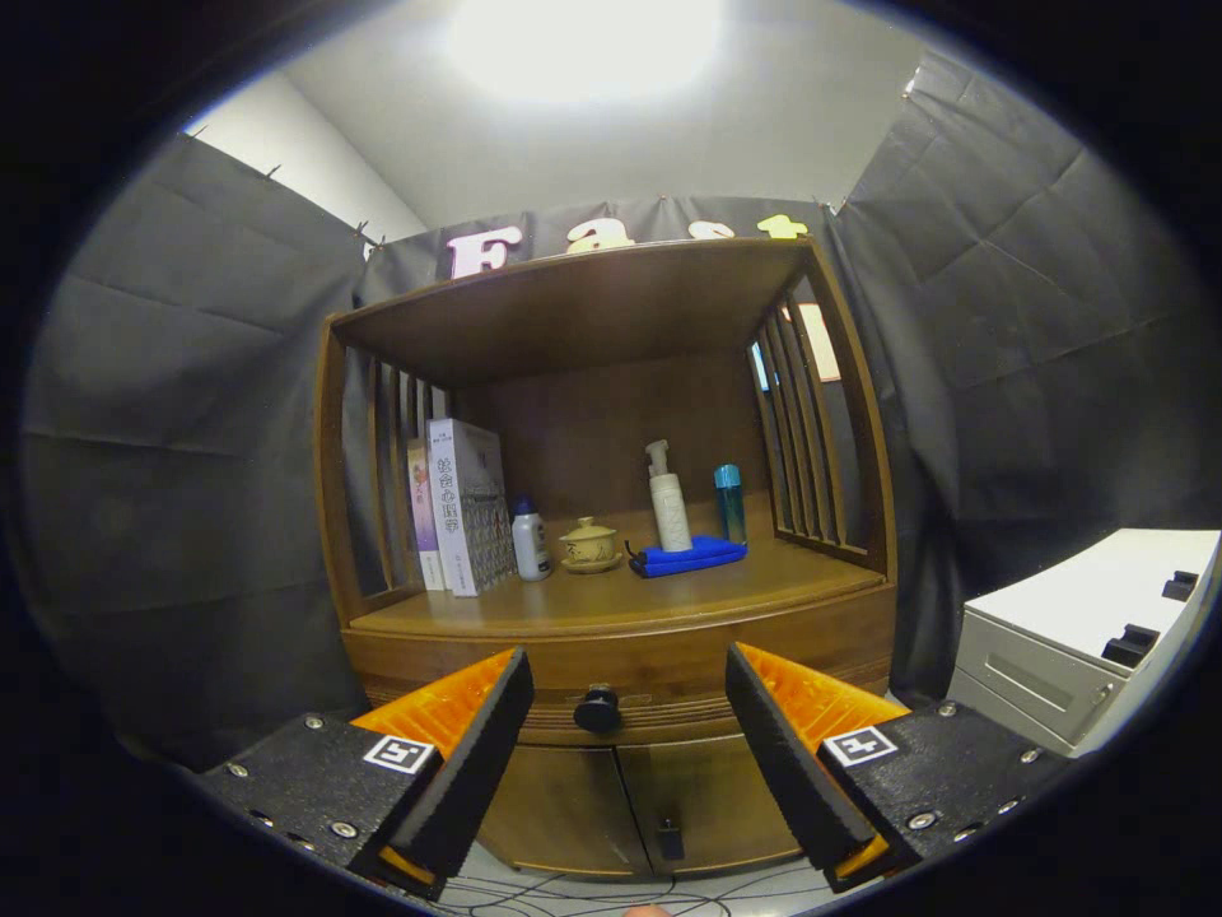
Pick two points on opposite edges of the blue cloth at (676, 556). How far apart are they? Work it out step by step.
Physical size ≈ 14.4 cm
Endpoints: (631, 566), (742, 543)
Size in pixels = √((742 - 631)² + (566 - 543)²) = 113 px
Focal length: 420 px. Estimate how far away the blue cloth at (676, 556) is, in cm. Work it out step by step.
Depth = focal length × physical size / size in pixels = 420 × 14.4 / 113 = 53.5 cm
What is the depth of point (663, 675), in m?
0.311
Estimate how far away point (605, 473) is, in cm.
68.5
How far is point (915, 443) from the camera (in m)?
0.977
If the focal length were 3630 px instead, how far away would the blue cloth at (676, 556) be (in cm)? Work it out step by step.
Depth = focal length × physical size / size in pixels = 3630 × 14.4 / 113 = 462.6 cm
